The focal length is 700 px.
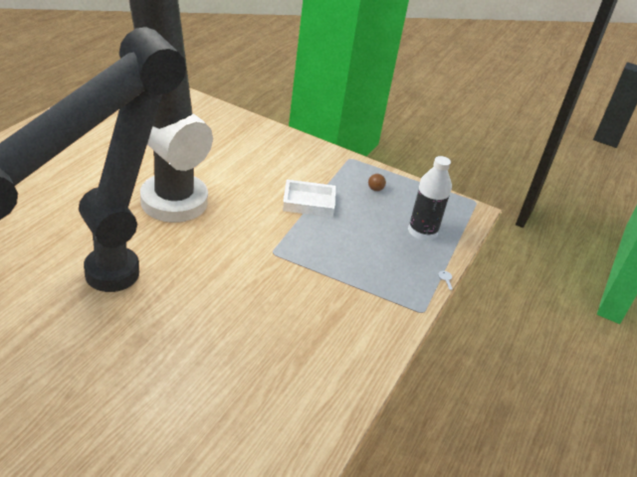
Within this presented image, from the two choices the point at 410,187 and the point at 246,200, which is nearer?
the point at 246,200

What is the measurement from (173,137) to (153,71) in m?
0.259

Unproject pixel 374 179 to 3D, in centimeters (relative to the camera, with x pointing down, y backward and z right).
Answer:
(-13.0, -153.4, 12.3)

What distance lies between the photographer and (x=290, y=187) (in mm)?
1513

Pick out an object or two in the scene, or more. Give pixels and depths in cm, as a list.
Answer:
- bottle (431, 201): 138.3 cm
- tray (310, 198): 150.3 cm
- ball (376, 182): 153.2 cm

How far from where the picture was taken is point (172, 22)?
114.6 cm

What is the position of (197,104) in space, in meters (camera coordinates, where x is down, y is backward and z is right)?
(-0.339, -1.764, -0.306)

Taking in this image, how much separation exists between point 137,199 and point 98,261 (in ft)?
0.855

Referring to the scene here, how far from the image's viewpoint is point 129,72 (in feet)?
3.270

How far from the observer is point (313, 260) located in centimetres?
135.0

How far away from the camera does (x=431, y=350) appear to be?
2.355 m

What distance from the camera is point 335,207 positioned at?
149.5cm

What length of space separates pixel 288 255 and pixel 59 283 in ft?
1.382

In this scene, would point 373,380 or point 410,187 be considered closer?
point 373,380

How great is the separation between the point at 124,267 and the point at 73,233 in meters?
0.178

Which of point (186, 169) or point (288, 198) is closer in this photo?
point (186, 169)

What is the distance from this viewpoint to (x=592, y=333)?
8.269 feet

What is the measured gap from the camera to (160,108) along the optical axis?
4.096 feet
